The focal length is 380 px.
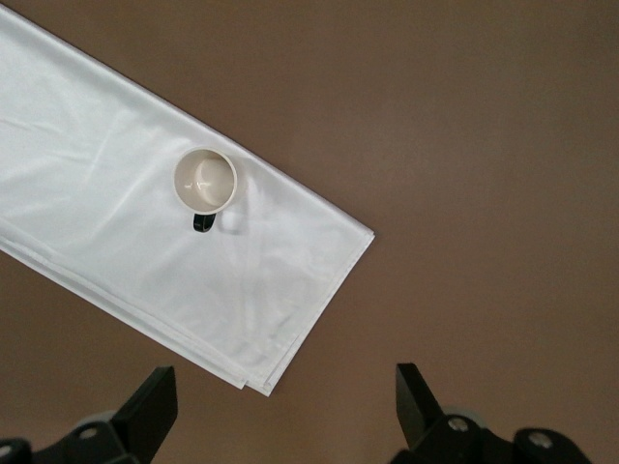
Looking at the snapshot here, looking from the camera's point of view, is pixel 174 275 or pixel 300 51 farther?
pixel 174 275

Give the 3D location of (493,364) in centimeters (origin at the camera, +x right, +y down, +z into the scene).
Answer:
(31.4, 22.7, 64.1)

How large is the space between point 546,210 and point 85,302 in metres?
0.798

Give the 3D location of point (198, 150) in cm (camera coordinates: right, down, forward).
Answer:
(-17.6, -13.0, 58.1)

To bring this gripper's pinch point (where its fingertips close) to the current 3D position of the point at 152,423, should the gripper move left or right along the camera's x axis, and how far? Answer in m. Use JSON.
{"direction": "left", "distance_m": 0.044}

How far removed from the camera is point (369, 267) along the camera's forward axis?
62.7cm

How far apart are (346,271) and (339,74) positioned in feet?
1.036

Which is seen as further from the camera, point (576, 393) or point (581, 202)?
point (576, 393)

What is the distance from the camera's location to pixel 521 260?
24.24 inches

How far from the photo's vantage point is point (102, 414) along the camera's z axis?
2.240ft

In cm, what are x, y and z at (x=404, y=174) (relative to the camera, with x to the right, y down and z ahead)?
(15.0, -9.5, 60.4)

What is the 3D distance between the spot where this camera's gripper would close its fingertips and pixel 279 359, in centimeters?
51.8

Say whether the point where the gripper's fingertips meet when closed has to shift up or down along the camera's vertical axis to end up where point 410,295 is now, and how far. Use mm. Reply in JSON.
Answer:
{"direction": "down", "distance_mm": 45}

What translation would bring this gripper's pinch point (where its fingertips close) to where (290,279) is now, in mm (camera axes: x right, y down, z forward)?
(-25, 19, 470)

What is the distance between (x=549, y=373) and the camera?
640 mm

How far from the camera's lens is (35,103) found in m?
0.607

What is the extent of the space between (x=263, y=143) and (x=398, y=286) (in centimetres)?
32.6

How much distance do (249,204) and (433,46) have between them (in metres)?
0.382

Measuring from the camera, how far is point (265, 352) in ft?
2.144

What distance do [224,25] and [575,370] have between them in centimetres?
81.8

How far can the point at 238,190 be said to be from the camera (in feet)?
2.015

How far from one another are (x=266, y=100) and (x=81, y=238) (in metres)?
0.393

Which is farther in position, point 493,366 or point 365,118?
point 493,366

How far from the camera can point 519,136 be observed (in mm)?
590

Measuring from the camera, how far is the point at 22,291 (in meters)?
0.656
